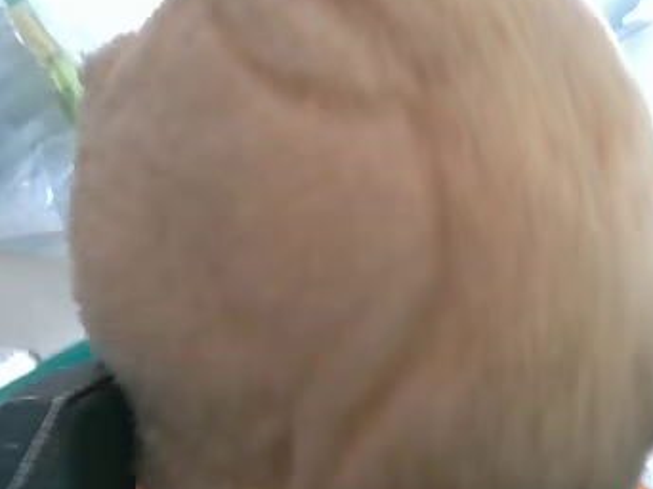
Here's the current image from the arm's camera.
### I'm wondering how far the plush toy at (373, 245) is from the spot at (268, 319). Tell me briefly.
13 mm

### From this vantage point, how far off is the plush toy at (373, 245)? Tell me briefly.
That's 69 mm.

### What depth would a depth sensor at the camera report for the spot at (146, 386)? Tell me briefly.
That's 84 mm.

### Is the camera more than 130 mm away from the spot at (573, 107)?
No.

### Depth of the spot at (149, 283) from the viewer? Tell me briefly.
The depth is 81 mm.

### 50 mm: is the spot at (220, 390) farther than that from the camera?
Yes.

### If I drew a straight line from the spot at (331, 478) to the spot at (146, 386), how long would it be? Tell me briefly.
It's about 25 mm.

